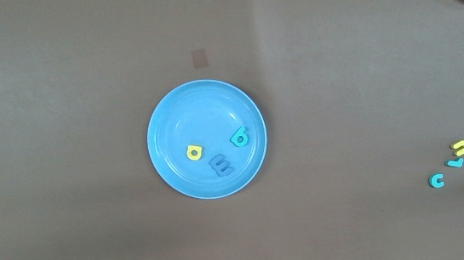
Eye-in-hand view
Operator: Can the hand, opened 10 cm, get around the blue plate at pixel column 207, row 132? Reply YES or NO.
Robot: NO
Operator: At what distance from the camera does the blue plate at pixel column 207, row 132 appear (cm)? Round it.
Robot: 56
